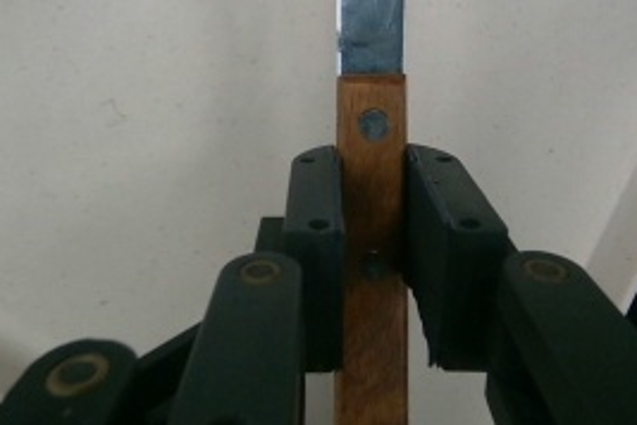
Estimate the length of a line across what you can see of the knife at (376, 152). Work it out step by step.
Physical size ≈ 1.1 cm
Opposite edges: (339, 152), (402, 152)
Size in the image = 402 − 339 = 63 px
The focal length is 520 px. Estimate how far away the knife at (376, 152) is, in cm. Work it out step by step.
Distance from the camera = focal length × physical size ÷ size in the image = 520 × 1.1 ÷ 63 = 9.1 cm
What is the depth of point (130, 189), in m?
0.125
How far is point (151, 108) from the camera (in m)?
0.127
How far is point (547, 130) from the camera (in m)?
0.155
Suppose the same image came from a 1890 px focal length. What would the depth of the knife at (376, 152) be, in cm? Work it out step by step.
Distance from the camera = focal length × physical size ÷ size in the image = 1890 × 1.1 ÷ 63 = 33.0 cm
